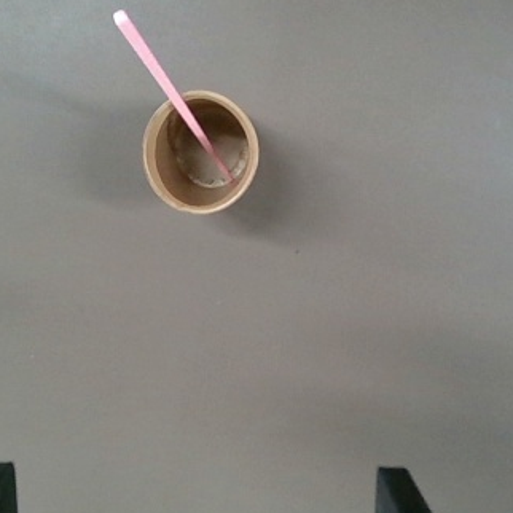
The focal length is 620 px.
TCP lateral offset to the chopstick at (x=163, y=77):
36 millimeters to the left
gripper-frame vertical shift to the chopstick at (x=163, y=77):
145 millimeters up
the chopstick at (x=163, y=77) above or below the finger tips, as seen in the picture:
above
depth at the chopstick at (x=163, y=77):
380 millimeters
